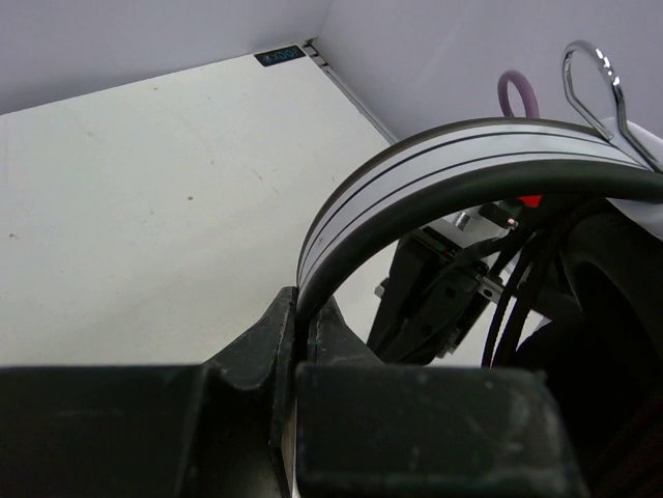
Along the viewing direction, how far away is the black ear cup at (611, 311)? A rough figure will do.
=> Approximately 5 in.
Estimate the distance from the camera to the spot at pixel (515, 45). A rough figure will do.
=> Approximately 24 in.
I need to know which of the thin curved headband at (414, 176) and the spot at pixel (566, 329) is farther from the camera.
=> The spot at pixel (566, 329).
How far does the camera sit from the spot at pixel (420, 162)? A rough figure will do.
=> Approximately 4 in.
